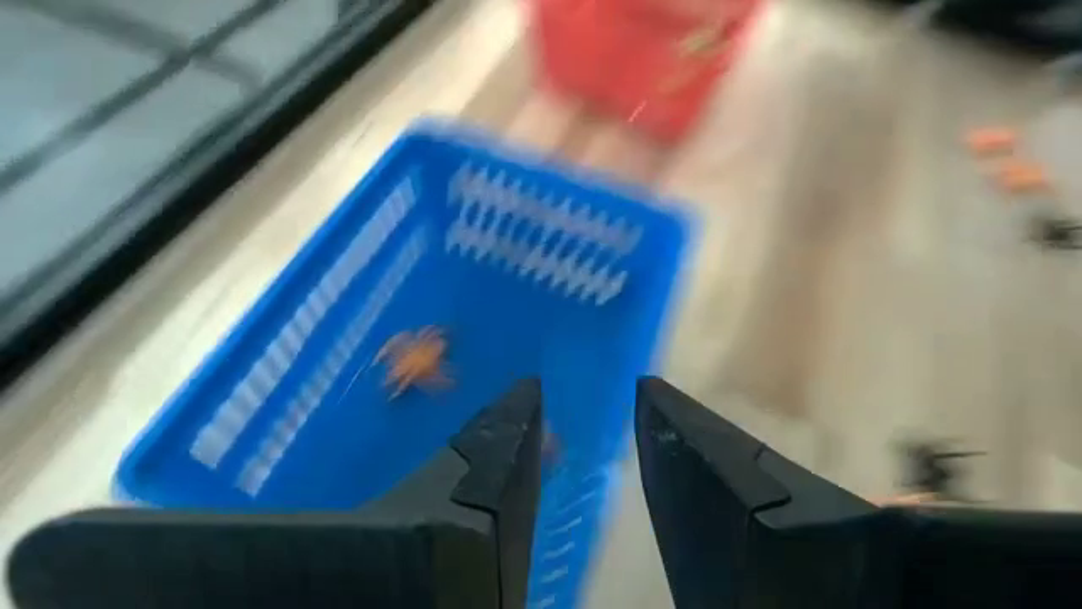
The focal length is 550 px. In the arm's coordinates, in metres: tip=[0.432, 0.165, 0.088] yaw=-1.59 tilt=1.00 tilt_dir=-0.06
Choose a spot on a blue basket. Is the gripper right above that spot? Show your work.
Blue basket: at (482, 244)
Where the gripper would land: (556, 534)
Gap right in the image ≈ -0.033 m
Gap up in the image ≈ 0.112 m
Image right, in the arm's axes = (cos(yaw), sin(yaw)) = (cos(-1.59), sin(-1.59)) = (-0.019, -1.000)
Image up, in the arm's axes = (-sin(yaw), cos(yaw)) = (1.000, -0.019)
Move = gap right × image right + gap up × image up = -0.033 × (-0.019, -1.000) + 0.112 × (1.000, -0.019) = (0.113, 0.031) m
Target = tip + move = (0.432, 0.165) + (0.113, 0.031) = (0.545, 0.196) m
Distance to move = √(0.113² + 0.031²) = 0.117 m
Lined up (within 0.02 m)? 0.117 ≥ 0.02, so no
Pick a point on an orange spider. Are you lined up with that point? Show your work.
Orange spider: at (415, 349)
Where the gripper would land: (556, 534)
Gap right in the image ≈ -0.056 m
Gap up in the image ≈ 0.065 m
Image right, in the arm's axes = (cos(yaw), sin(yaw)) = (cos(-1.59), sin(-1.59)) = (-0.019, -1.000)
Image up, in the arm's axes = (-sin(yaw), cos(yaw)) = (1.000, -0.019)
Move = gap right × image right + gap up × image up = -0.056 × (-0.019, -1.000) + 0.065 × (1.000, -0.019) = (0.066, 0.055) m
Target = tip + move = (0.432, 0.165) + (0.066, 0.055) = (0.498, 0.220) m
Distance to move = √(0.066² + 0.055²) = 0.086 m
Lined up (within 0.02 m)? 0.086 ≥ 0.02, so no
